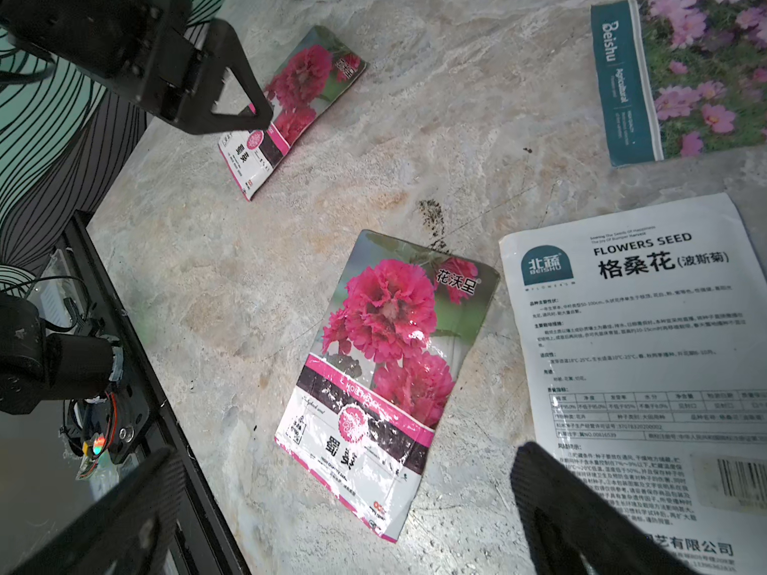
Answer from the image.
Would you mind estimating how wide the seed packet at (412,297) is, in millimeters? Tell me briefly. My estimate is 110 millimeters.
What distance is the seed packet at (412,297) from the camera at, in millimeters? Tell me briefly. Around 246 millimeters.
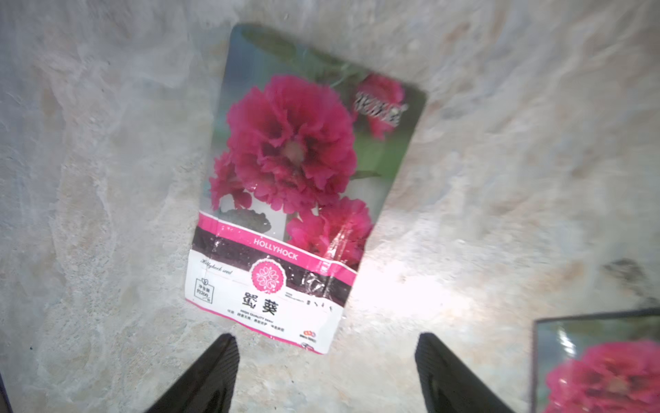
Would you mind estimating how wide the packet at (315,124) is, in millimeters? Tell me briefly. My estimate is 110 millimeters.
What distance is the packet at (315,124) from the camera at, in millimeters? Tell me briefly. Around 136 millimeters.
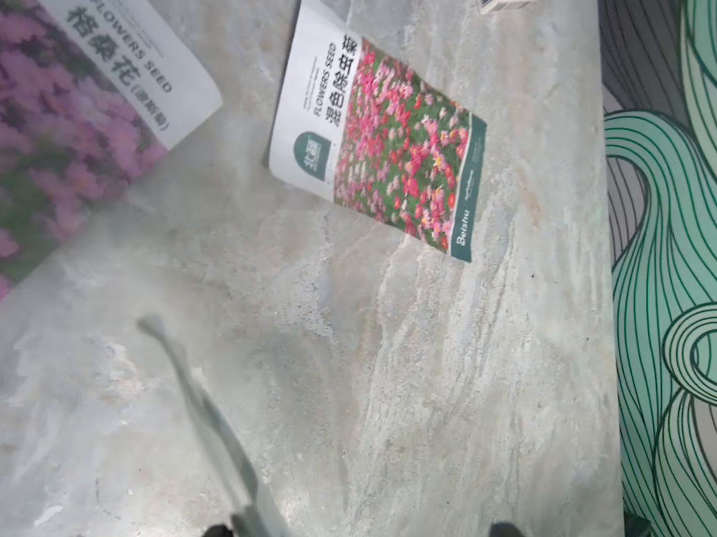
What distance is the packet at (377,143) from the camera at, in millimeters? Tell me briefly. Around 261 millimeters.
